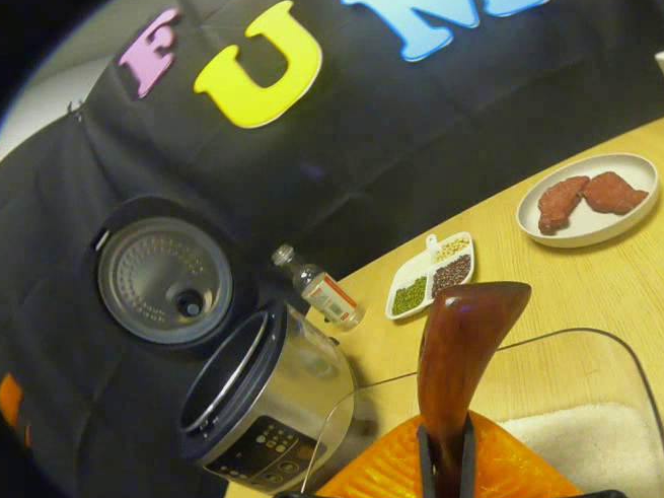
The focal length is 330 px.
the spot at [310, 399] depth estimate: 0.275 meters
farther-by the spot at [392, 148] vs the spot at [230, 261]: 0.231 meters
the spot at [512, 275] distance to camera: 0.355 meters
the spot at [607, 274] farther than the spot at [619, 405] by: 0.104 meters
